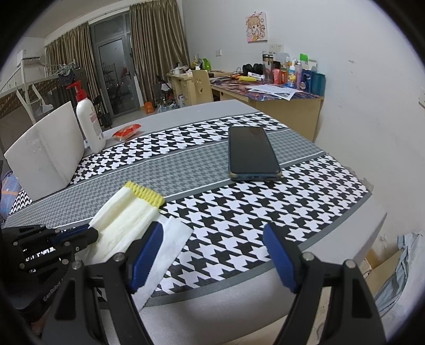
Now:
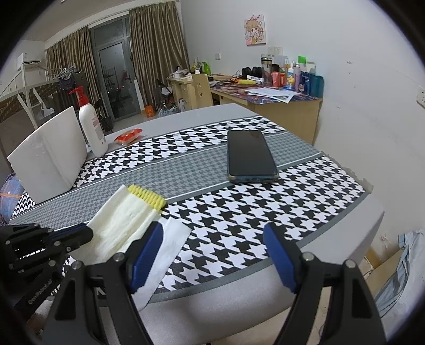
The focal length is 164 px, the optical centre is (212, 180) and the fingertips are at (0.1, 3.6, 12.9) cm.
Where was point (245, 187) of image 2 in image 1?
[247, 185]
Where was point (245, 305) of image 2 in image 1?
[246, 309]
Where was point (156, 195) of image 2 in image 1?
[154, 193]
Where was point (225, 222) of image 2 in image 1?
[226, 222]
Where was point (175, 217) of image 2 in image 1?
[174, 216]
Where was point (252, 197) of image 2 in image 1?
[254, 196]
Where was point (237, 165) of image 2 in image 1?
[239, 163]
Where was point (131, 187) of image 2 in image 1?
[128, 184]
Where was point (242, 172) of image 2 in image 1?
[244, 169]
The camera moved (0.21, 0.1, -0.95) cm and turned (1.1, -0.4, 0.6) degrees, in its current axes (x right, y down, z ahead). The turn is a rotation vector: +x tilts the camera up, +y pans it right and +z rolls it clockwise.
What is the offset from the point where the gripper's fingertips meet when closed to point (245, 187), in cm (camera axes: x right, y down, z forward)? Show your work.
Match in image 1: (247, 185)
Lens distortion: small
With the camera's turn undone = (247, 185) rotated by (-1.1, 0.4, -0.6) degrees = (248, 188)
Disparity in x = 248 - 245 = 3 px, too small to triangulate
Estimated depth ≈ 22.9 cm
Right of the camera = (x - centre x) · depth / focal length = (245 - 212) · 22.9 / 164 = 4.6 cm
Down from the camera = (y - centre y) · depth / focal length = (187 - 180) · 22.9 / 164 = 1.0 cm
From the fingertips = (right, down, depth) - fingertips = (4.6, 1.0, 22.9) - (0.1, 3.6, 12.9) = (4.5, -2.6, 10.0) cm
Is that point where the fingertips would close? no
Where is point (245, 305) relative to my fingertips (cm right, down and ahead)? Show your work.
Match in image 1: (246, 309)
Lens distortion: too large to triangulate
Estimated depth ≈ 11.3 cm
Right of the camera ≈ 2.9 cm
Down from the camera ≈ 11.2 cm
From the fingertips = (right, down, depth) - fingertips = (2.9, 11.2, 11.3) - (0.1, 3.6, 12.9) = (2.8, 7.6, -1.6) cm
Is that point where the fingertips would close? no
